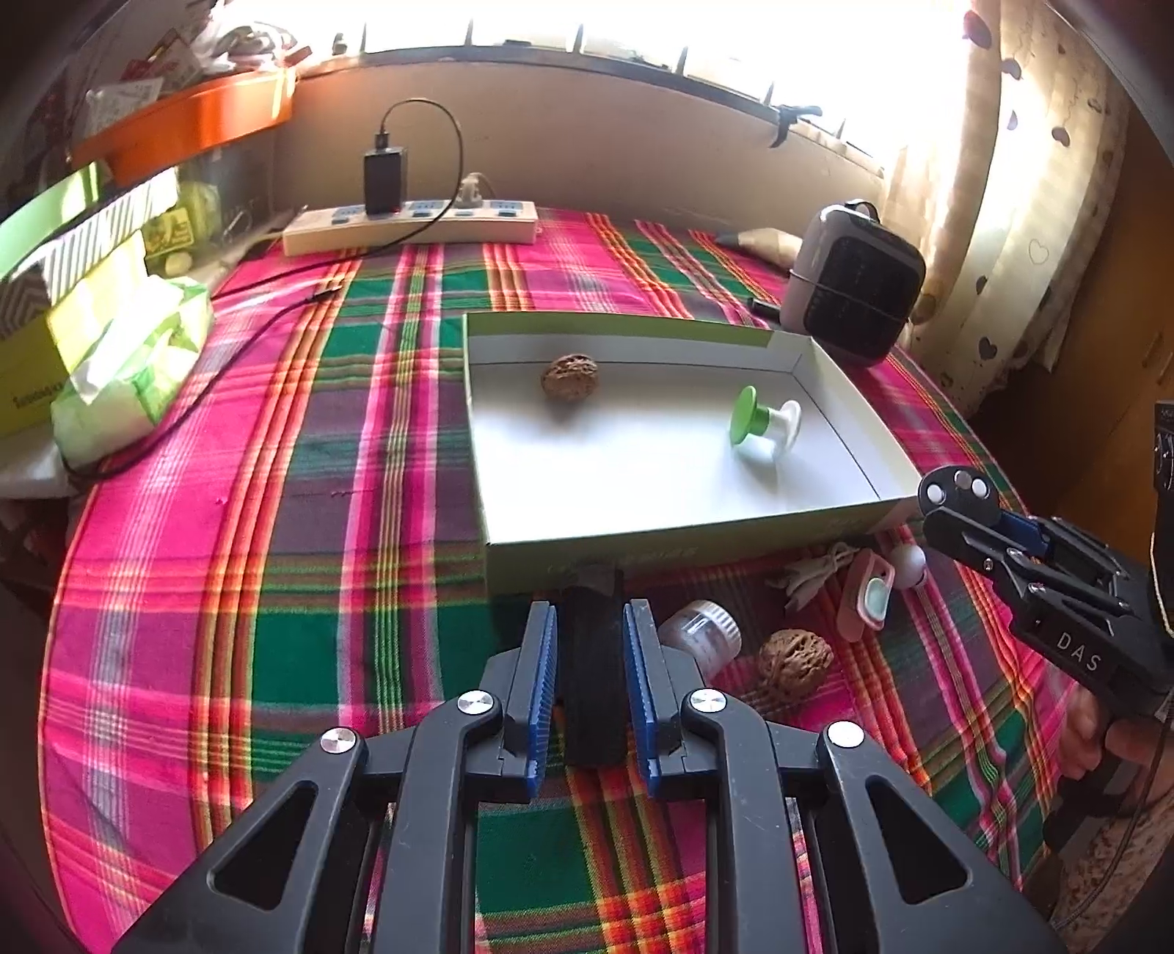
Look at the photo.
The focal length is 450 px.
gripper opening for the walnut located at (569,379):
3 centimetres
